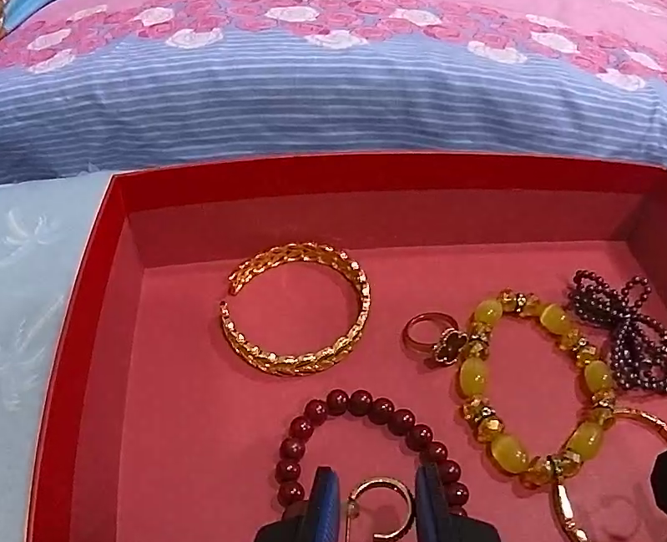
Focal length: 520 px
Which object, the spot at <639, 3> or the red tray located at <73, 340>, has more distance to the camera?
the spot at <639, 3>
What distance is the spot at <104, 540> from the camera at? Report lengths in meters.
~0.123 m
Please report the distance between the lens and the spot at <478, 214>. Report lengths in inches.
~8.2 in
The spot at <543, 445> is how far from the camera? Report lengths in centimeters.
~15.4 cm
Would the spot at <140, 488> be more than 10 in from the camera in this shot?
no
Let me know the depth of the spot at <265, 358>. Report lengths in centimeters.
~16.9 cm
